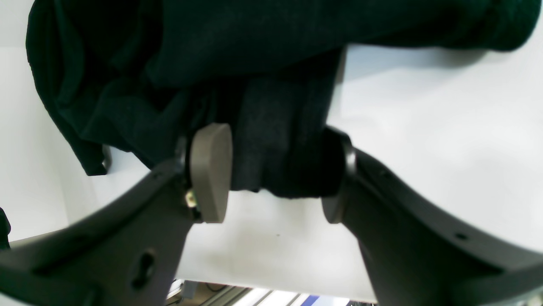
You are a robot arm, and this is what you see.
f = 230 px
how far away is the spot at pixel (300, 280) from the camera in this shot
The spot at pixel (300, 280) sits about 0.143 metres away.
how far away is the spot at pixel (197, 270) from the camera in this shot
The spot at pixel (197, 270) sits about 0.205 metres away.
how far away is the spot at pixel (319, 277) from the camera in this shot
The spot at pixel (319, 277) sits about 0.135 metres away.
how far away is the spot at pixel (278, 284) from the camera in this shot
The spot at pixel (278, 284) sits about 0.152 metres away.
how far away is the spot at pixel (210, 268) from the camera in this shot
The spot at pixel (210, 268) sits about 0.194 metres away.
